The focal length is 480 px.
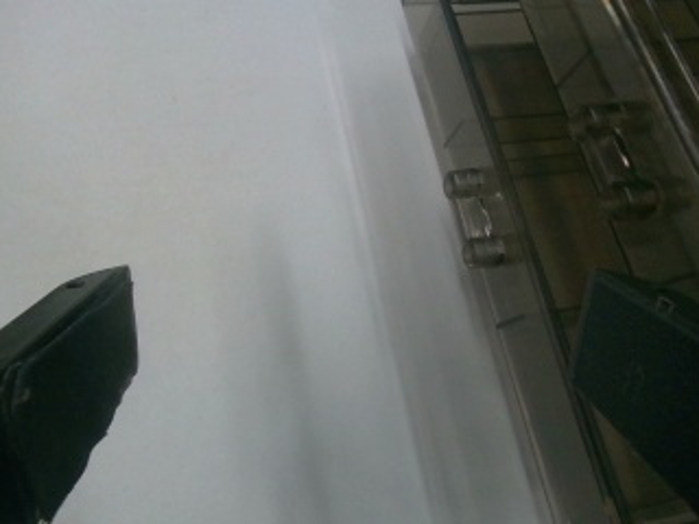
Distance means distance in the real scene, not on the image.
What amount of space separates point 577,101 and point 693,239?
5.5 cm

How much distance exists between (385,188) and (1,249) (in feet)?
0.55

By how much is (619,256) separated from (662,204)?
0.064 feet

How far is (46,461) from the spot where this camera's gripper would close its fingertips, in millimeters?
68

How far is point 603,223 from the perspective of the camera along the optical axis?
150 millimetres

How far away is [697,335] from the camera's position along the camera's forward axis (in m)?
0.07

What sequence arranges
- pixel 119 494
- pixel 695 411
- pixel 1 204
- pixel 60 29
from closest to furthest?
pixel 695 411 < pixel 119 494 < pixel 1 204 < pixel 60 29

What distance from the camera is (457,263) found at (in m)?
0.22

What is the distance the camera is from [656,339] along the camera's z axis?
0.08 m

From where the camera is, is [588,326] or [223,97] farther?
[223,97]

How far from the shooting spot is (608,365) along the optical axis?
0.283 ft

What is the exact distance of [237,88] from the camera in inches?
8.86

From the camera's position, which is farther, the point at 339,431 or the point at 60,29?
the point at 60,29

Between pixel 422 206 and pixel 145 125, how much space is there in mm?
133

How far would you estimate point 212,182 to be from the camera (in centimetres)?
20.8

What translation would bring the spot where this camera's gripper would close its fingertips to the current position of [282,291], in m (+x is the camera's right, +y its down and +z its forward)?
(-0.026, 0.004, 0.085)

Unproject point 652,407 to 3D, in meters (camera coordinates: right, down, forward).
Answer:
(0.047, 0.023, 0.078)

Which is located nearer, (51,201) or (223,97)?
(51,201)

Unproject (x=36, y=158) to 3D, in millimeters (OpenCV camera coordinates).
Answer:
(-138, -46, 196)

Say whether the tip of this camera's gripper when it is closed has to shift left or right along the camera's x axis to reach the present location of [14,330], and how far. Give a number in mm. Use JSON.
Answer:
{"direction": "left", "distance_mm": 46}

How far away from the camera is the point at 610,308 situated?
8.5cm

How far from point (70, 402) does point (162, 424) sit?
0.12 m

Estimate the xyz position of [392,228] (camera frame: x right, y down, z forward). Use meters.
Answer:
(0.019, -0.015, 0.216)

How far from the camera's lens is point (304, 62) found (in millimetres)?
237

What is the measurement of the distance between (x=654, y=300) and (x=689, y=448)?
0.02 metres

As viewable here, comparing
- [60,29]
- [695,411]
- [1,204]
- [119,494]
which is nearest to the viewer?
[695,411]

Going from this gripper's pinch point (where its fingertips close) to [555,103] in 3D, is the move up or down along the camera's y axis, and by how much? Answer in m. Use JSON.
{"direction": "up", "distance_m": 0.062}
